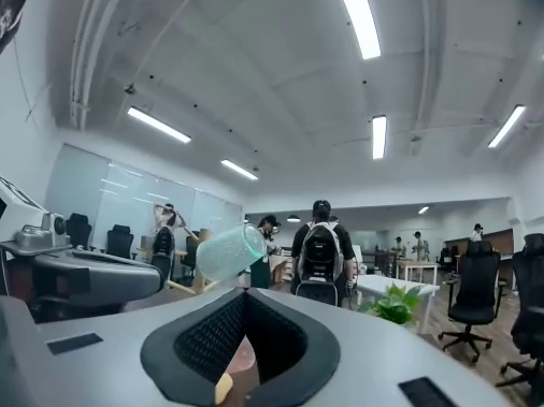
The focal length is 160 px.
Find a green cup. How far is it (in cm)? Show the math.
Location: (228, 250)
Edges: (220, 233), (238, 273)
Size in pixels = √((238 − 220)² + (273 − 233)²) = 44 px
Actual size ≈ 6.8 cm
Distance = focal length × actual size ÷ size in pixels = 160 × 6.8 ÷ 44 = 24.7 cm
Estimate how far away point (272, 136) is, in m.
3.82
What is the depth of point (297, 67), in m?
2.00
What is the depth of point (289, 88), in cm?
242.6
